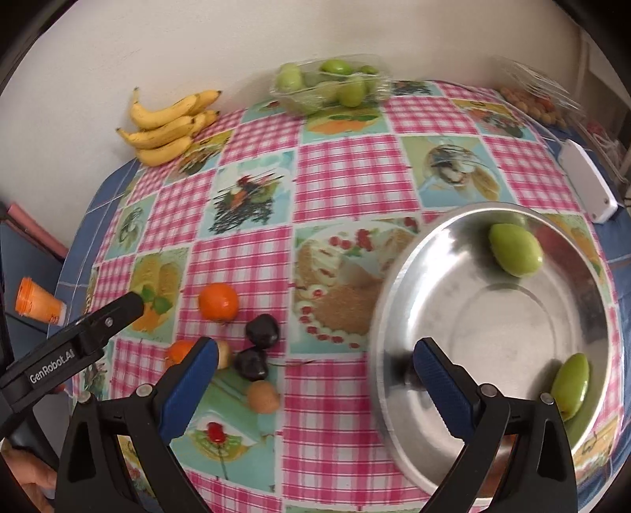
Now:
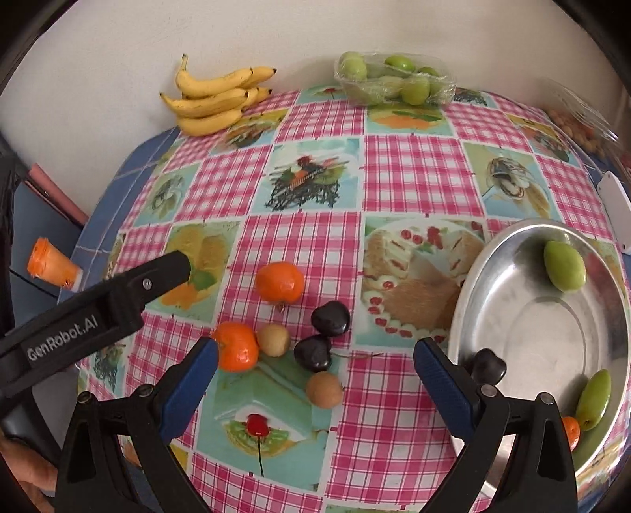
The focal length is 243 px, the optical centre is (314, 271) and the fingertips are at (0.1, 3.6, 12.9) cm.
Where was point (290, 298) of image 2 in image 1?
[227, 315]
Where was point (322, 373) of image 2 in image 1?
[258, 382]
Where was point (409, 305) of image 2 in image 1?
[338, 311]
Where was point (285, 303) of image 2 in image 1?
[224, 320]
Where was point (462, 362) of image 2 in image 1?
[394, 362]
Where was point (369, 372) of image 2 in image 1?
[304, 378]
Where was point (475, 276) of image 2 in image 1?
[399, 273]
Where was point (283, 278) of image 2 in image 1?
[218, 299]
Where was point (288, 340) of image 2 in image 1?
[229, 354]
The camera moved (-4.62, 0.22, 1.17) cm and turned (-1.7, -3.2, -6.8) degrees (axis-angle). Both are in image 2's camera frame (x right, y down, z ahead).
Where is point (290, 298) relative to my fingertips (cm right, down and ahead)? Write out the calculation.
Match in image 1: (227, 315)
Lens distortion: too large to triangulate
Depth ≈ 17.7 cm
Right of the camera = (x - centre x) · depth / focal length = (290 - 314) · 17.7 / 243 = -1.7 cm
Down from the camera = (y - centre y) · depth / focal length = (298 - 271) · 17.7 / 243 = 2.0 cm
From the fingertips = (right, down, depth) - fingertips = (-1.7, 2.0, 17.7) - (0.1, 3.6, 12.9) = (-1.8, -1.6, 4.8) cm
Is that point where the fingertips would close? no
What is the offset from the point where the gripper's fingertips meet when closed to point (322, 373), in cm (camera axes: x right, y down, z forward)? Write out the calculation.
Match in image 1: (258, 382)
Lens distortion: too large to triangulate
Depth ≈ 15.1 cm
Right of the camera ≈ 0.5 cm
Down from the camera ≈ 6.8 cm
From the fingertips = (right, down, depth) - fingertips = (0.5, 6.8, 15.1) - (0.1, 3.6, 12.9) = (0.4, 3.2, 2.2) cm
Is that point where the fingertips would close? no
